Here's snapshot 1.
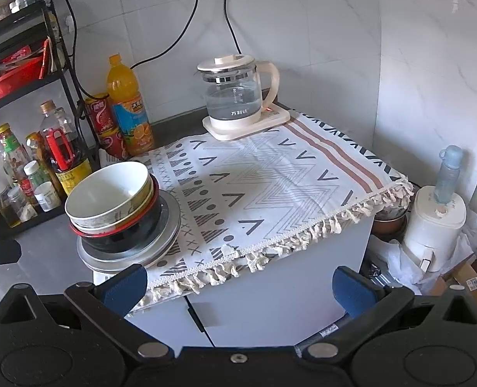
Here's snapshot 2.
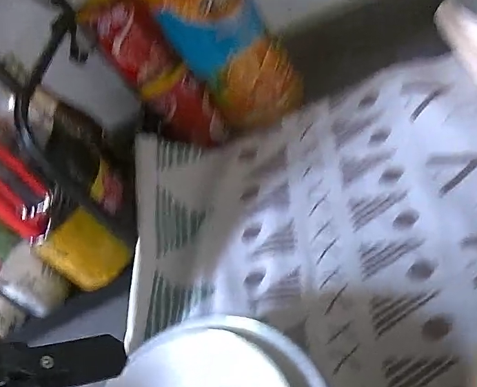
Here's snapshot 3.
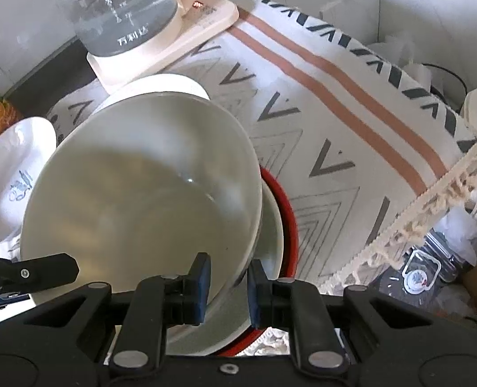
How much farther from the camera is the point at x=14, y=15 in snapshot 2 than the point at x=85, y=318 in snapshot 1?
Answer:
421 millimeters
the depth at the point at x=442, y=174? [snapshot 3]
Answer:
282 millimeters
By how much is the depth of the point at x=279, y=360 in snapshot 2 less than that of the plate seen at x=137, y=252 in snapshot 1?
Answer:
138 millimeters
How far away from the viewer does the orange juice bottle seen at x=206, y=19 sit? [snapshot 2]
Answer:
422 millimeters
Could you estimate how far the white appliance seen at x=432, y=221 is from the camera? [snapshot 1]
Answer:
767 millimeters
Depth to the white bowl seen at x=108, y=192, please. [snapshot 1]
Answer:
491 millimeters
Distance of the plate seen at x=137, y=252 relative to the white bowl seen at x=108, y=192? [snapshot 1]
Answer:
140 millimeters
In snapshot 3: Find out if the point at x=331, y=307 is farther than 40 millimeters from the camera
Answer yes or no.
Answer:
Yes
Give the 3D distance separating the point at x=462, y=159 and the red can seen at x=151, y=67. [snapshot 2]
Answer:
296 millimeters
